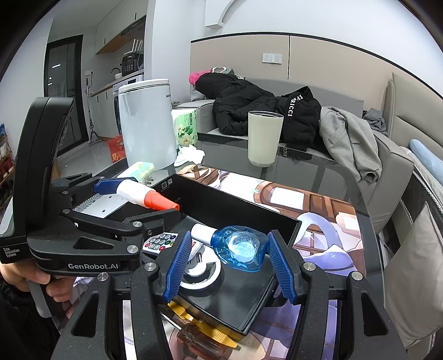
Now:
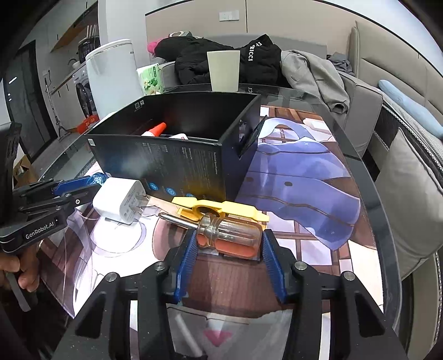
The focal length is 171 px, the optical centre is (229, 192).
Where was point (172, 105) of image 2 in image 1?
[202, 197]
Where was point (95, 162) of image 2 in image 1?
hidden
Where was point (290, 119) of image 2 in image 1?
[323, 214]
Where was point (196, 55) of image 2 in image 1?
[235, 99]
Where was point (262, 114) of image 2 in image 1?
[296, 206]
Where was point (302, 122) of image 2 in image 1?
[334, 219]
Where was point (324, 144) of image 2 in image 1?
[351, 254]
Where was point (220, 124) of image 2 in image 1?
hidden
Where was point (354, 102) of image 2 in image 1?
[385, 170]
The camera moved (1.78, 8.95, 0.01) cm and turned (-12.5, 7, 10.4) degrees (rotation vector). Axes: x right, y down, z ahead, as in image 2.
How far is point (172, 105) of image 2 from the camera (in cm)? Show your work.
In image 1: (202, 197)
Lens distortion: too large to triangulate
Depth by eye ≈ 20.6 cm
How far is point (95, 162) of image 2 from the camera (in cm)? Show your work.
In image 1: hidden, so can't triangulate
Depth by eye ≈ 22.0 cm
